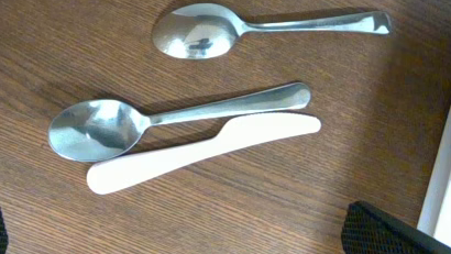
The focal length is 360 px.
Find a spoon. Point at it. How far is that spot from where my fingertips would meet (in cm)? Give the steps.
Where the fingertips would meet: at (174, 223), depth ≈ 9.5 cm
Spoon: at (196, 33), depth ≈ 26.5 cm
Forward = object depth - fingertip depth = 26.5 - 9.5 = 17.0 cm
Right of the fingertips ≈ 1.5 cm
Down from the fingertips ≈ -8.1 cm
Straight-line distance = √(forward² + right² + down²) = √(17.0² + 1.5² + (-8.1)²) = 18.9 cm
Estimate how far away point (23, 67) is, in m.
0.26
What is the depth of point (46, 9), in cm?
26.6
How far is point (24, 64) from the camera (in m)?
0.26
